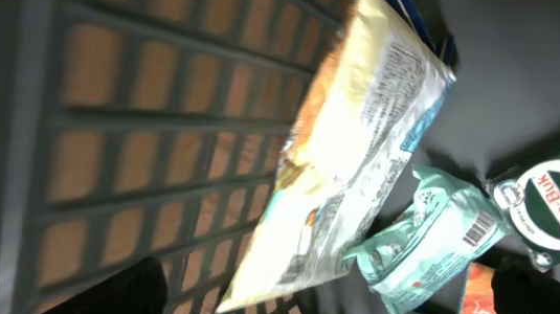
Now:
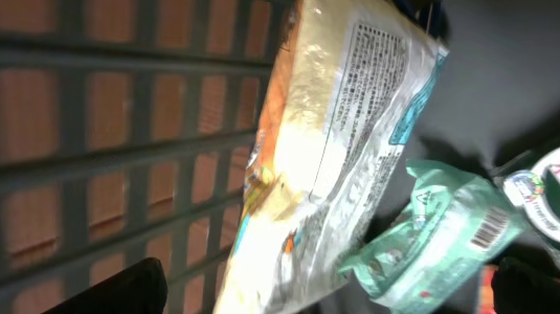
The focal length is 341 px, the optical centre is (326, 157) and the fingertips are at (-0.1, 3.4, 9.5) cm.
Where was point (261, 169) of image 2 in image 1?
[295, 153]
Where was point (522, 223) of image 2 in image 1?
[507, 226]
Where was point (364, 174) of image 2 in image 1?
[376, 171]
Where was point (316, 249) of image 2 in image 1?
[329, 232]
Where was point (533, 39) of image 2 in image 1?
[525, 77]
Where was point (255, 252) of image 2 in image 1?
[283, 220]
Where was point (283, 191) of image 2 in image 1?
[312, 172]
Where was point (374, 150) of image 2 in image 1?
[387, 151]
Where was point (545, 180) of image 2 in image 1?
[528, 190]
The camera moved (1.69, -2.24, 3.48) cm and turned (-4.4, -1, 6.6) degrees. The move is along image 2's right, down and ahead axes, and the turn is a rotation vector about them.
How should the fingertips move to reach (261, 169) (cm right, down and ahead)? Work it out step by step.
In image 1: (295, 153)
Lens distortion: small
Without the rotation = (295, 153) rotated by (4.4, 1, -6.6) degrees = (299, 130)
Disparity in y = 130 - 169 = -39 px
Pixels from centre = 130 - 157 = -27 px
Depth = (focal length × move down - pixels from centre × move ahead) / disparity = (341 × (-2.24) - (-27) × 3.48) / (-39) = (-763.84 - (-93.96)) / (-39) = -669.88 / (-39) = 17.2 cm
Right of the camera = (x - centre x) × depth / focal length = (261 - 326) × 17.2 / 341 = -3.3 cm
Down from the camera = (y - centre y) × depth / focal length = (169 - 157) × 17.2 / 341 = 0.6 cm
From the fingertips = (right, down, depth) - fingertips = (-3.3, 0.6, 17.2) - (-0.1, 3.4, 9.5) = (-3.2, -2.8, 7.7) cm
Between the fingers? no
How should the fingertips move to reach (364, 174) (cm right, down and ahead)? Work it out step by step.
In image 1: (376, 171)
Lens distortion: small
Without the rotation = (376, 171) rotated by (4.4, 1, -6.6) degrees = (382, 139)
Disparity in y = 139 - 174 = -35 px
Pixels from centre = 139 - 157 = -18 px
Depth = (focal length × move down - pixels from centre × move ahead) / disparity = (341 × (-2.24) - (-18) × 3.48) / (-35) = (-763.84 - (-62.64)) / (-35) = -701.2 / (-35) = 20.0 cm
Right of the camera = (x - centre x) × depth / focal length = (364 - 326) × 20.0 / 341 = 2.2 cm
Down from the camera = (y - centre y) × depth / focal length = (174 - 157) × 20.0 / 341 = 1.0 cm
From the fingertips = (right, down, depth) - fingertips = (2.2, 1.0, 20.0) - (-0.1, 3.4, 9.5) = (2.3, -2.4, 10.5) cm
Between the fingers? no
